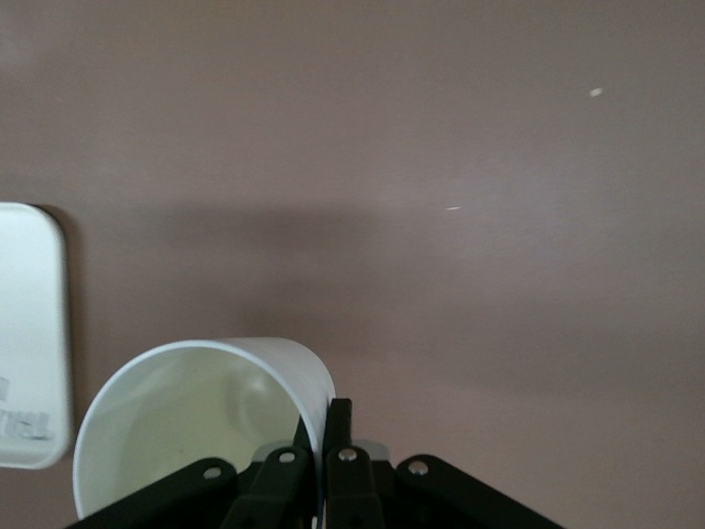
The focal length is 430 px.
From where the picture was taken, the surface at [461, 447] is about 33.2 centimetres away.
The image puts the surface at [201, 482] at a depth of 10.4 centimetres.
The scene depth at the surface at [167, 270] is 33.8 centimetres.
